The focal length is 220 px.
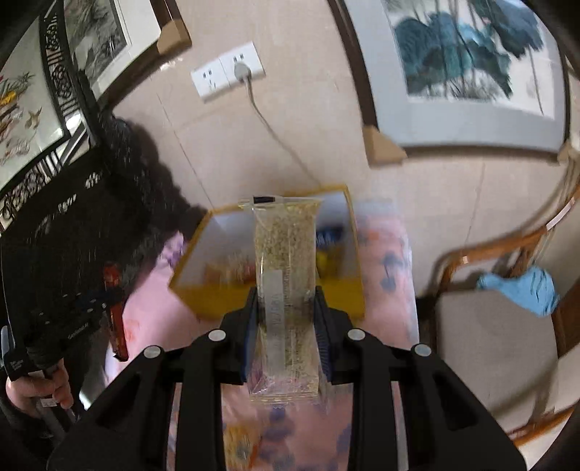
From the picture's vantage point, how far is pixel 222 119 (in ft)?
1.555

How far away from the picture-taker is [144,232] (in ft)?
2.043

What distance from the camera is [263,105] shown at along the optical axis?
0.436 meters

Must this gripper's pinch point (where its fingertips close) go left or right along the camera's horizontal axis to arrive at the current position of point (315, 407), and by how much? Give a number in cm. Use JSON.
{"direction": "right", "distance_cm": 3.9}

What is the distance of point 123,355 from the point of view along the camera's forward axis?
183mm

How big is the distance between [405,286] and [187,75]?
659 mm

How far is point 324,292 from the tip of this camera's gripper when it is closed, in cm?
16.6

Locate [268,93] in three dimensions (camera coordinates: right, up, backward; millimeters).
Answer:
(-42, 314, -414)

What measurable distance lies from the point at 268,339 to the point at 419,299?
0.940m

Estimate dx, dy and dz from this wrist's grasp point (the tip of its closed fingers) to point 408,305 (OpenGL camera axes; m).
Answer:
(0.201, -0.078, -0.193)

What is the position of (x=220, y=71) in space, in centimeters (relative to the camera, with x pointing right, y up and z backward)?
(-15.1, 37.0, -38.3)

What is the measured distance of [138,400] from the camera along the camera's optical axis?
3.9 centimetres

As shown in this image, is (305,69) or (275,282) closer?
(275,282)

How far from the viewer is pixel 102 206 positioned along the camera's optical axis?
482 mm

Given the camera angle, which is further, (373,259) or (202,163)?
(202,163)

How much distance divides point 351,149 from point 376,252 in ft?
0.782

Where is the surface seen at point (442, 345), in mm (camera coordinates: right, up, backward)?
(412, -286, -435)

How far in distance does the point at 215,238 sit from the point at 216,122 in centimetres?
28.9

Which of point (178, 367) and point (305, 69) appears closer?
point (178, 367)

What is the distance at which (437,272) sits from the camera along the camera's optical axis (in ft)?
2.257

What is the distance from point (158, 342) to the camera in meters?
0.410

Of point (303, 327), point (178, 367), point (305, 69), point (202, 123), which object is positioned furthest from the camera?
point (202, 123)

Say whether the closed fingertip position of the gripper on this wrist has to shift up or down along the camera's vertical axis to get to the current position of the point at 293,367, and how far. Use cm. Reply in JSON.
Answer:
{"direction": "down", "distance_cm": 3.1}

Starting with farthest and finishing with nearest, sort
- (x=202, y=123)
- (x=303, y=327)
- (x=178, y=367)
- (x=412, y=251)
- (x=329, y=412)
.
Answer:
(x=412, y=251), (x=202, y=123), (x=329, y=412), (x=303, y=327), (x=178, y=367)

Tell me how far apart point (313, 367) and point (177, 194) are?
725 mm

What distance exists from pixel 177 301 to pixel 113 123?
527mm

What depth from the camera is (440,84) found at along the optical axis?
28.4 centimetres
